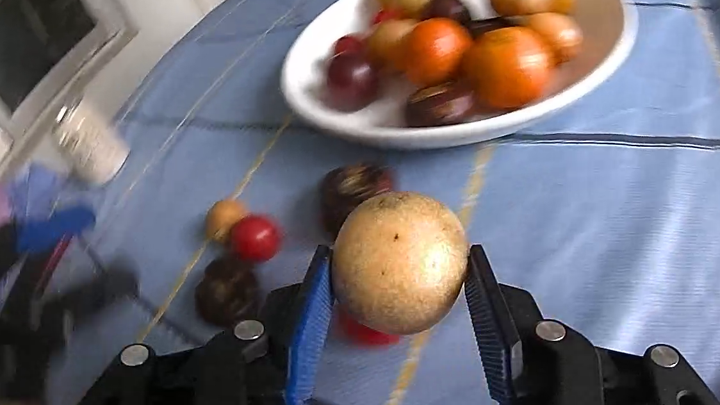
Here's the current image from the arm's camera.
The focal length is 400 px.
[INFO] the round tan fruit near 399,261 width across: 1.6 inches
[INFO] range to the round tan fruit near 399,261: 4.1 inches
